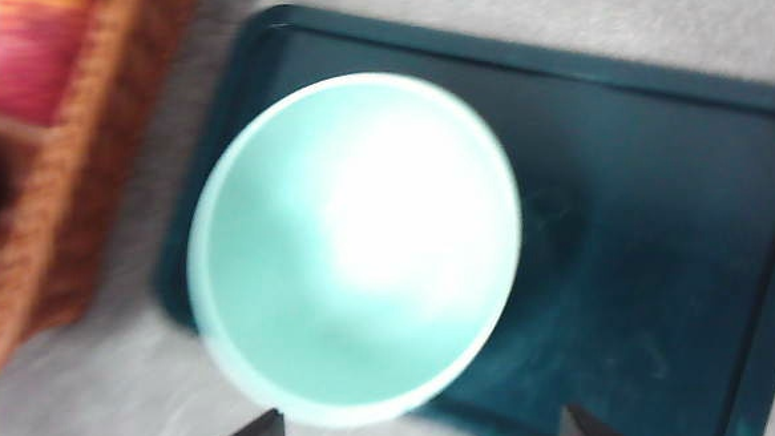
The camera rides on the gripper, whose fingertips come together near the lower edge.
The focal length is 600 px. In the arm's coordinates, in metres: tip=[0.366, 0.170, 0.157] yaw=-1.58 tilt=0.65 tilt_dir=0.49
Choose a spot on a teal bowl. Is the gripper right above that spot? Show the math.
Teal bowl: at (359, 245)
Spot straight below the gripper: (527, 415)
Error right in the image ≈ -0.071 m
Error up in the image ≈ 0.072 m
Image right, in the arm's axes = (cos(yaw), sin(yaw)) = (cos(-1.58), sin(-1.58)) = (-0.009, -1.000)
Image up, in the arm's axes = (-sin(yaw), cos(yaw)) = (1.000, -0.009)
Move = error right · image right + error up · image up = -0.071 · (-0.009, -1.000) + 0.072 · (1.000, -0.009) = (0.073, 0.070) m
New position = tip + move = (0.366, 0.170) + (0.073, 0.070) = (0.439, 0.240) m
Distance to move = √(0.073² + 0.070²) = 0.101 m
Lined up (within 0.02 m)? 0.101 ≥ 0.02, so no
